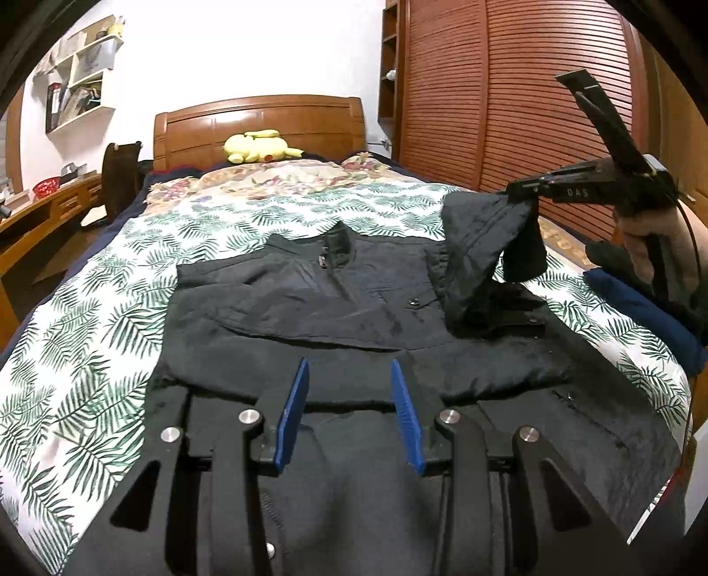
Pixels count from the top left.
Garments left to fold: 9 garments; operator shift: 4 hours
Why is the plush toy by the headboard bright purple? It isn't purple; it's yellow.
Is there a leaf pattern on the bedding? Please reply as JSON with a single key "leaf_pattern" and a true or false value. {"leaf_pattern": true}
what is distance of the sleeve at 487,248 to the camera Maybe 245 millimetres.
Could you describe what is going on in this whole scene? A dark jacket is spread out on a bed in a bedroom, and a hand on the right is using a black gripper tool to lift part of it. Another gripper with two blue-faced fingers reaches in from the bottom of the view. Behind the bed are a wooden headboard, wall shelves and a large reddish-brown wardrobe.
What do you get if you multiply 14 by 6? 84
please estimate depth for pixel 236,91 1306 millimetres or so.
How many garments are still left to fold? 9 garments
